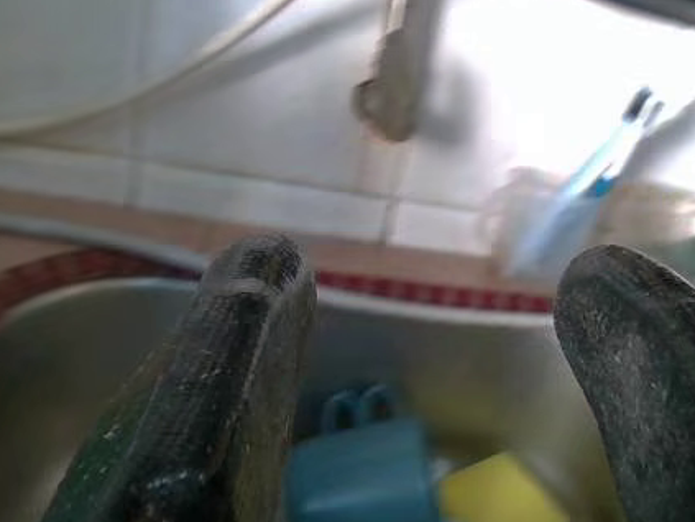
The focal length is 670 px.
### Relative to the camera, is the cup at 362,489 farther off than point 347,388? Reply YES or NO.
NO

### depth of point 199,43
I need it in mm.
approx. 443 millimetres

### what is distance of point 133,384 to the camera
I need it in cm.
approx. 6.8 centimetres

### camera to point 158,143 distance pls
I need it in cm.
approx. 46.9 centimetres

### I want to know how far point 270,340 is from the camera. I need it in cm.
approx. 7.4 centimetres

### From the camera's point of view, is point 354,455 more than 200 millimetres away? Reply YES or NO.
YES

